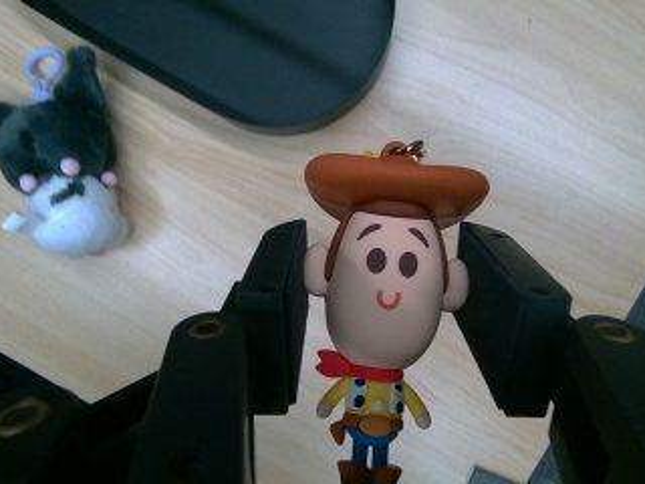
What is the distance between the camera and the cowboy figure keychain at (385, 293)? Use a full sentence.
In camera coordinates, the cowboy figure keychain at (385, 293) has a depth of 8.8 cm.
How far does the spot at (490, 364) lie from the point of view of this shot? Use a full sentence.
The distance between the lens and the spot at (490, 364) is 8.5 cm.
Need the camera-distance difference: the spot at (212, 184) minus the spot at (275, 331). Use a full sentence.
The spot at (212, 184) is farther from the camera than the spot at (275, 331) by 23.6 cm.
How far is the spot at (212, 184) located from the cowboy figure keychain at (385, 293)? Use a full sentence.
Between the spot at (212, 184) and the cowboy figure keychain at (385, 293), the distance is 24.7 cm.
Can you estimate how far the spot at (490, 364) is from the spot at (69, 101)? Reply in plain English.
Straight-line distance, the spot at (69, 101) to the spot at (490, 364): 30.3 cm.
